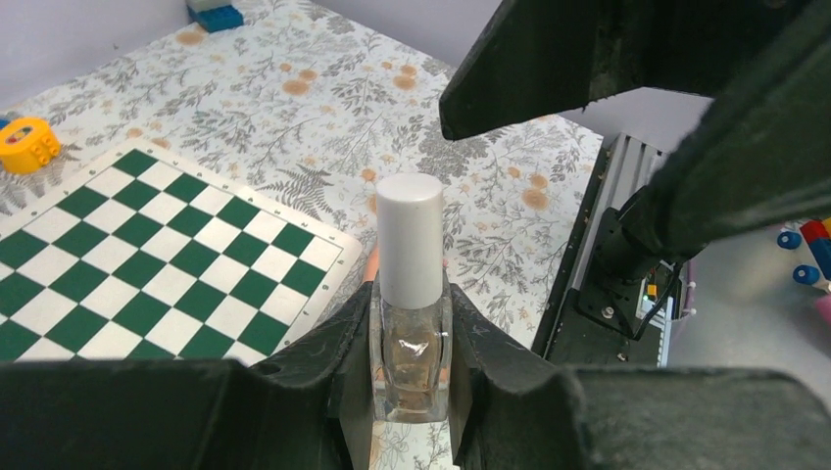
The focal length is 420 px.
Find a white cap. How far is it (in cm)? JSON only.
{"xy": [408, 200], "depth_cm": 9.0}
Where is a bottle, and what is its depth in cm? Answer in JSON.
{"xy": [411, 308], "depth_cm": 10.4}
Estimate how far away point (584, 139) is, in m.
0.722
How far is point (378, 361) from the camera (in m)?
0.106
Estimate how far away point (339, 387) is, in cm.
7.1
